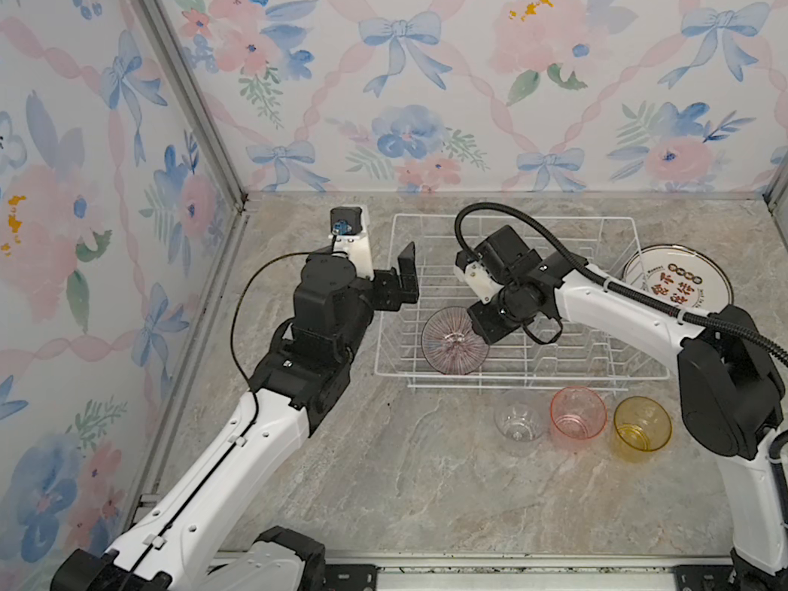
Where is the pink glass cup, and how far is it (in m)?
(576, 420), 0.906 m
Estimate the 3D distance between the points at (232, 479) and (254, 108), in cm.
81.0
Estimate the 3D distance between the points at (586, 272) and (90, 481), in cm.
75.0
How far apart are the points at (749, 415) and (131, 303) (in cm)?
90.6
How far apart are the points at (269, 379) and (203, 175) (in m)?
0.740
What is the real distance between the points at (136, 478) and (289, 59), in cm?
74.9
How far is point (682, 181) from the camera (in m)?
1.251
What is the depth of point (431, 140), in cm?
115.7
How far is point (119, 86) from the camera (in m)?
0.868
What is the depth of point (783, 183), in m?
1.206
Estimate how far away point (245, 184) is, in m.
1.241
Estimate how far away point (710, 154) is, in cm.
118.6
